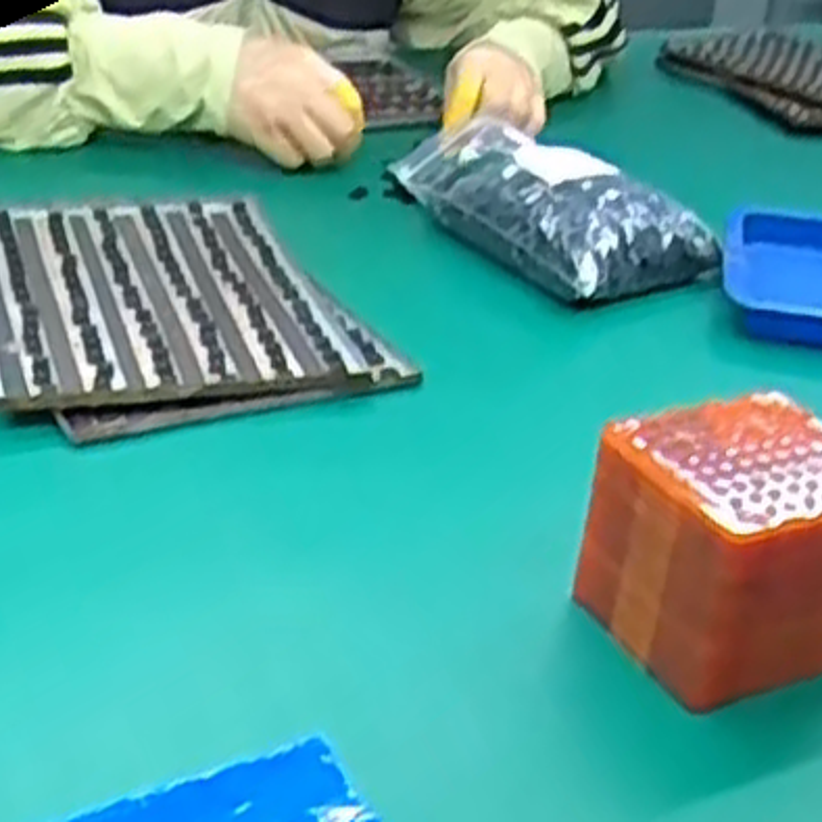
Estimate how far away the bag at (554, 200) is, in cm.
91.3
